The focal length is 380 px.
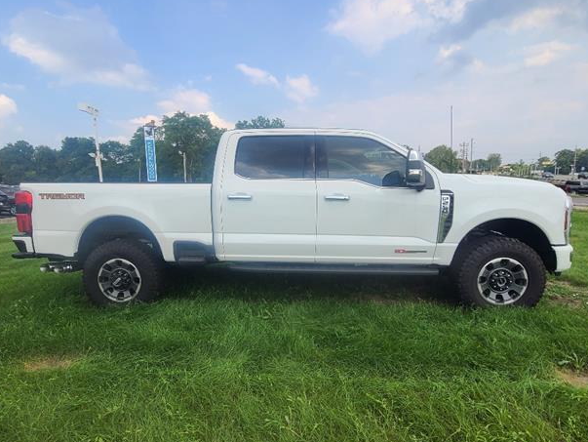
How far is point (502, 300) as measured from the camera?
12.2 ft

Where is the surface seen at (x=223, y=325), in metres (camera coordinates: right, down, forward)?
(-0.63, 0.94, 3.37)

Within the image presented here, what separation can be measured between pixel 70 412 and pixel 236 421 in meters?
1.02

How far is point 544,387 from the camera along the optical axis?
242 cm

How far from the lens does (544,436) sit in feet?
6.70

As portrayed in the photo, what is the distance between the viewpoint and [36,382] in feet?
8.42

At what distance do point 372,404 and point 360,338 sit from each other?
2.66 feet

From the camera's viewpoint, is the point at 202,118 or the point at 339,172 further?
the point at 202,118

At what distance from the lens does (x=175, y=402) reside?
233 cm

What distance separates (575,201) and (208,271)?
29.8m

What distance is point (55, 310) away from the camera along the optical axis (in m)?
3.82

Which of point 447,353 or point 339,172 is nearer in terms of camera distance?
point 447,353

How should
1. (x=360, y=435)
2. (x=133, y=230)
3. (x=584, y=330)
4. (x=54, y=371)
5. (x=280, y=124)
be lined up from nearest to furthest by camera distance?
(x=360, y=435) → (x=54, y=371) → (x=584, y=330) → (x=133, y=230) → (x=280, y=124)

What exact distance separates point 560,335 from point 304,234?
7.65 ft

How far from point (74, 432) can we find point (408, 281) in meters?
3.82

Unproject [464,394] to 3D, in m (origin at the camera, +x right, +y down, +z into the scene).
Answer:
(1.07, 1.08, 2.37)

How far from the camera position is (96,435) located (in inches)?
81.6

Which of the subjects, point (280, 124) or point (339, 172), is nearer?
point (339, 172)

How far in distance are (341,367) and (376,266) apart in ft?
4.44

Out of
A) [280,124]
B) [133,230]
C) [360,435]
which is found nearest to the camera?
[360,435]

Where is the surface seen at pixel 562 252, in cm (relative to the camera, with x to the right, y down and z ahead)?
(261, 30, 370)

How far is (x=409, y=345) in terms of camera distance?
2.94 metres

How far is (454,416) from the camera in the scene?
2182mm
